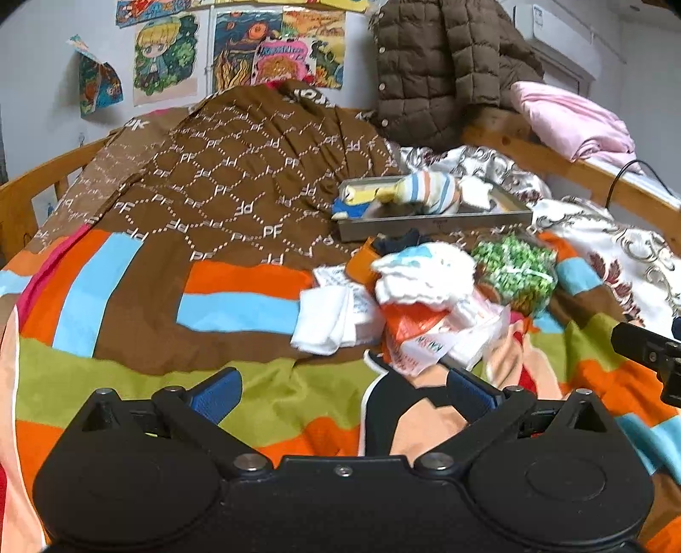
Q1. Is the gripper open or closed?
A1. It's open.

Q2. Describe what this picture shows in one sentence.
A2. A black robot gripper with blue pads faces a bed with a colourful patterned cover, on which sit a tray of items, some white cloths and a bundle of green material, with a puffy brown jacket and wall pictures behind.

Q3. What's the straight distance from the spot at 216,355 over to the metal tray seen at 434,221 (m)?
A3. 0.402

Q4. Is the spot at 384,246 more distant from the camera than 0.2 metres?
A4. yep

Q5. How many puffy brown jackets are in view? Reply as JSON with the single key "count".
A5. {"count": 1}

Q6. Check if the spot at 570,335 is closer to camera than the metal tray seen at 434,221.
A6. yep

